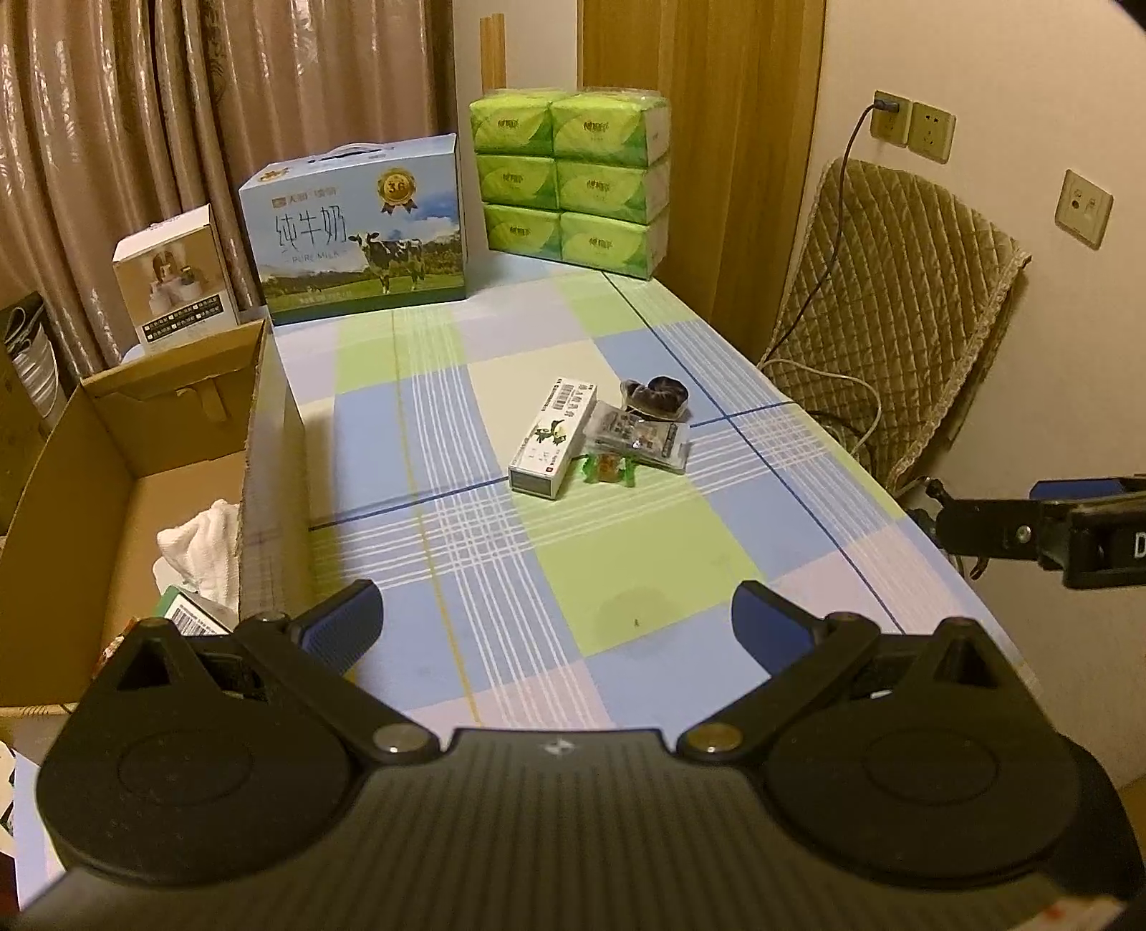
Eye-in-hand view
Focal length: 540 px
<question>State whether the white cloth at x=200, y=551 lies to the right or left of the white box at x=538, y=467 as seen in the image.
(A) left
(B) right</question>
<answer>(A)</answer>
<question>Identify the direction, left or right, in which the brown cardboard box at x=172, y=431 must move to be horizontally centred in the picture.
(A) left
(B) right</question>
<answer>(B)</answer>
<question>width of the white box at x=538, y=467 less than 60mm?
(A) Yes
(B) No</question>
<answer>(A)</answer>
